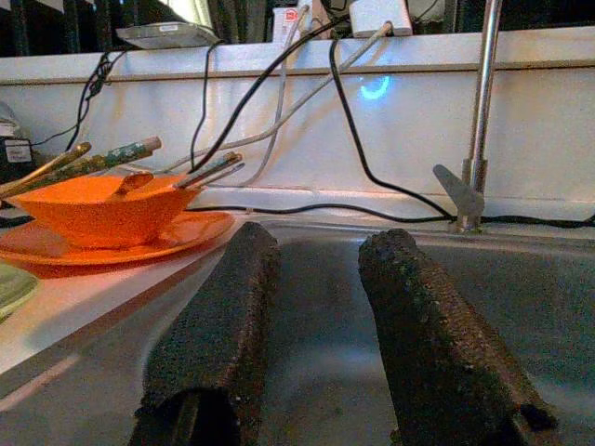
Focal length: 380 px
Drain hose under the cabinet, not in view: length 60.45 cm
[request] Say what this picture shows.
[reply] A gripper's two dark textured fingers reach over a metal sink, with orange dishes on the counter to the left and cables along the wall behind.
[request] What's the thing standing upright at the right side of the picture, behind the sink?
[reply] A metal faucet pipe
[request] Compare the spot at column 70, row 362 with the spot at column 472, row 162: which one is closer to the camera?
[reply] The spot at column 70, row 362
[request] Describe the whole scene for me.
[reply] The camera looks between two dark, rough gripper fingers over a stainless steel sink. On the left, an orange bowl with utensils sits on an orange plate on a light counter, with part of a greenish dish at the edge. Black and white cables hang down the white wall behind from a ledge with some devices on it.
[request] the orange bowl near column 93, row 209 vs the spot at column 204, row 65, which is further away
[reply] The spot at column 204, row 65
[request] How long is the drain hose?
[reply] 60.45 cm
